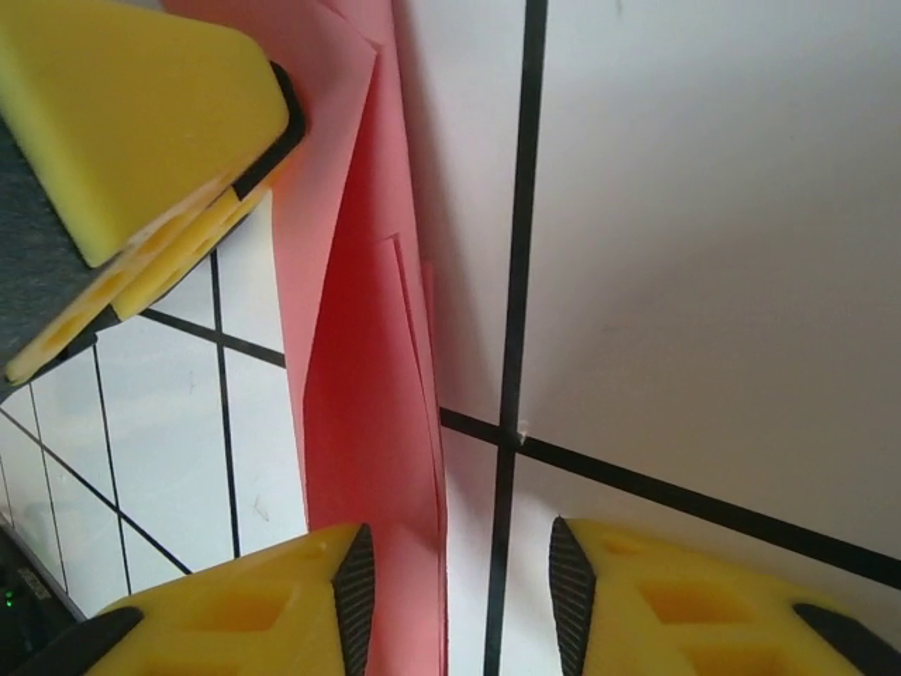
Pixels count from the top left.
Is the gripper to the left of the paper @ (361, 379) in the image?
No.
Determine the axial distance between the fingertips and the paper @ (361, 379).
About 3.5 centimeters along the axis.
